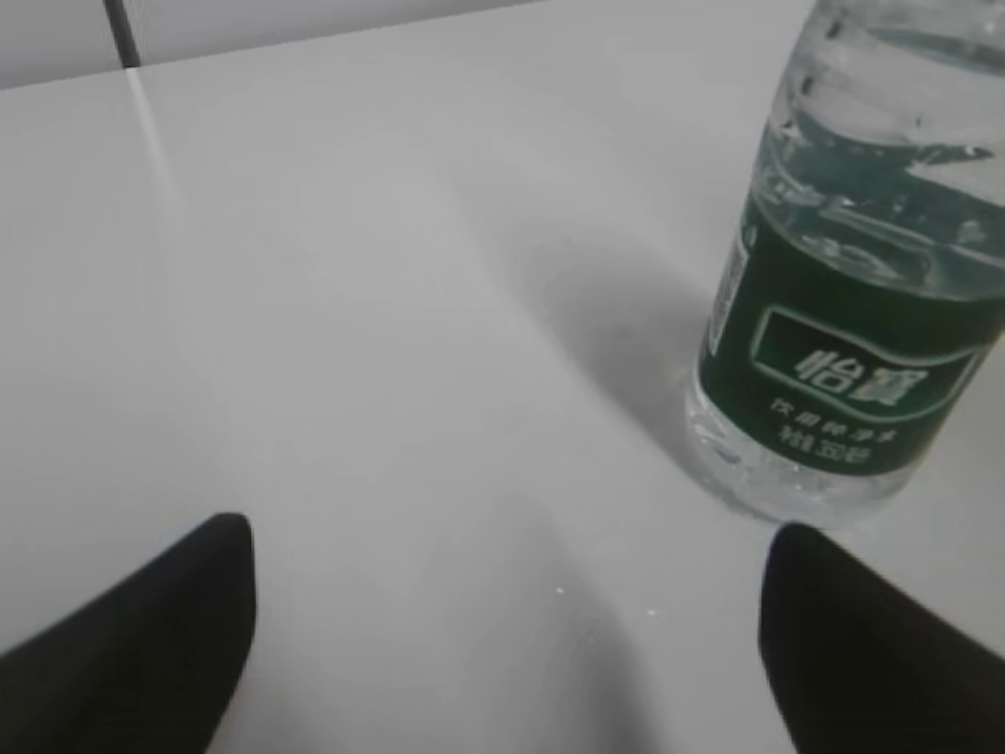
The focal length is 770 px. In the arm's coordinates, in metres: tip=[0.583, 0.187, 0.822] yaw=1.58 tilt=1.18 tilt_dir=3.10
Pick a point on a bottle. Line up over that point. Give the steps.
Bottle: pixel (856, 300)
Going straight down, the gripper lands at: (492, 688)
Error right in the picture ~ 0.056 m
Error up in the picture ~ 0.040 m
Picture right, in the arm's axes = (cos(yaw), sin(yaw)) = (cos(1.58), sin(1.58)) = (-0.009, 1.000)
Picture up, in the arm's axes = (-sin(yaw), cos(yaw)) = (-1.000, -0.009)
Move = error right * picture right + error up * picture up = 0.056 * (-0.009, 1.000) + 0.040 * (-1.000, -0.009) = (-0.041, 0.056) m
Target = tip + move = (0.583, 0.187) + (-0.041, 0.056) = (0.542, 0.243) m
Distance to move = sqrt((-0.041)**2 + 0.056**2) = 0.069 m
Already lined up (within 0.02 m)? 0.069 >= 0.02, so no
